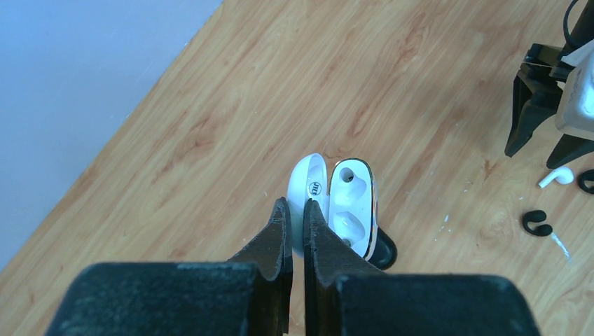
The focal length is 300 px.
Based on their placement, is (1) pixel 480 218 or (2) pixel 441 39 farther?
(2) pixel 441 39

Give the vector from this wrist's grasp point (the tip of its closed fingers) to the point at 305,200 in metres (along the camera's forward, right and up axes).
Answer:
(-0.008, 0.003, 0.004)

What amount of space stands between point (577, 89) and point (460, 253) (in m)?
0.214

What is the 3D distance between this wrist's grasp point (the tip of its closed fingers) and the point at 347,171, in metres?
0.032

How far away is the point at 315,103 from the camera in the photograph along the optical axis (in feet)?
1.390

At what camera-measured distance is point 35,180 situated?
447 millimetres

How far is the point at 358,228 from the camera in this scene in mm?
148

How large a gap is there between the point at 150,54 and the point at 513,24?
52.6 centimetres

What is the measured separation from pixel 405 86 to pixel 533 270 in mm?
251

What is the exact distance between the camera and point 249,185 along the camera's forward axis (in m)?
0.411

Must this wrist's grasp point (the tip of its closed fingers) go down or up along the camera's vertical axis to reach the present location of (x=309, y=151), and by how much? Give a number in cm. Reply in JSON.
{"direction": "up", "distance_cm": 4.3}

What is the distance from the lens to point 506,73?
0.367m

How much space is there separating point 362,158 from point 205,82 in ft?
0.933

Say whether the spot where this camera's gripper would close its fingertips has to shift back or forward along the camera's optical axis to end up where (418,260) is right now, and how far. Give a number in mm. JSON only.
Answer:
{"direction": "forward", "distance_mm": 180}

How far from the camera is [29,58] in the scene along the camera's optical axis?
14.59 inches

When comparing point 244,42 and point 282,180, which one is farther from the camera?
point 244,42

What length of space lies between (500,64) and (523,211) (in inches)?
7.25

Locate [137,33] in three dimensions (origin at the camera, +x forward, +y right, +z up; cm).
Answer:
(45.3, -24.9, 20.8)

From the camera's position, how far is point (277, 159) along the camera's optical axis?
16.23 inches

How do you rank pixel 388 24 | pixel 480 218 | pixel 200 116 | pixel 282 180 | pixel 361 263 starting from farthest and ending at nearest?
pixel 200 116
pixel 388 24
pixel 282 180
pixel 480 218
pixel 361 263

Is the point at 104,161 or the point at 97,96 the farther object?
the point at 104,161

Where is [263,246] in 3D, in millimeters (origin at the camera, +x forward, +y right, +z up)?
(88, -11, -22)

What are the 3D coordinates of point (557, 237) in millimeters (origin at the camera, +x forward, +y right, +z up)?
(303, 258, -68)

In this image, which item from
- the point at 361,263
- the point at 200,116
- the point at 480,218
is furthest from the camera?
the point at 200,116

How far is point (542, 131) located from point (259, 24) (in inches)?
16.75

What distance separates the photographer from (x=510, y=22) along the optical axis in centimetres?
38.7

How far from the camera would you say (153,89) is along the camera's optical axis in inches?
20.22
